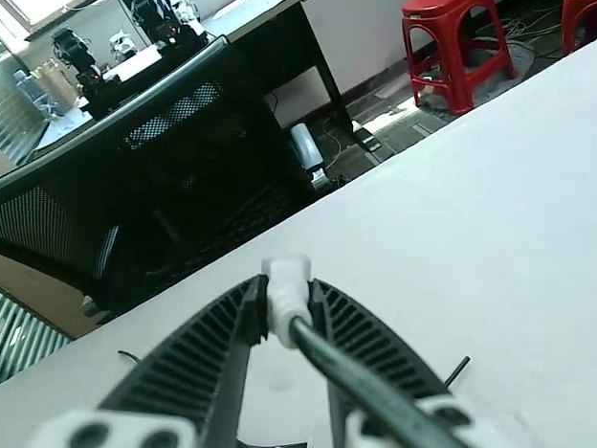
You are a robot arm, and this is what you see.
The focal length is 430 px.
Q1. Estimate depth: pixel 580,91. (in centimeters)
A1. That's 43.6 cm.

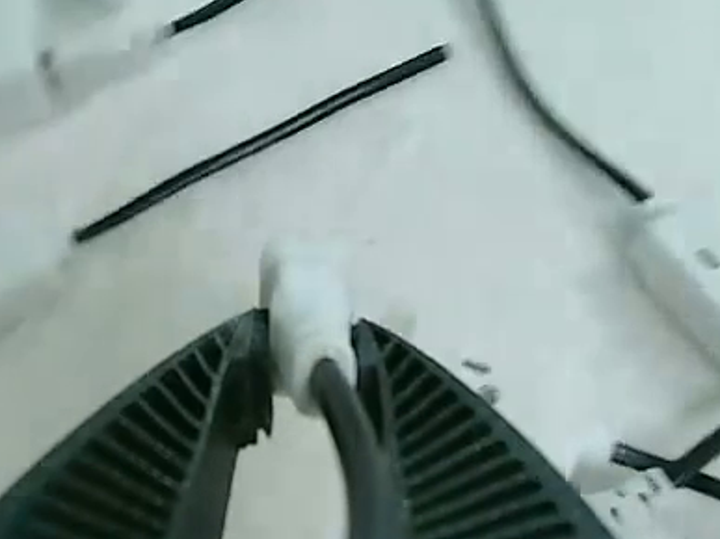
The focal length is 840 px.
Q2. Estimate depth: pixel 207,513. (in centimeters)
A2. That's 10.4 cm.

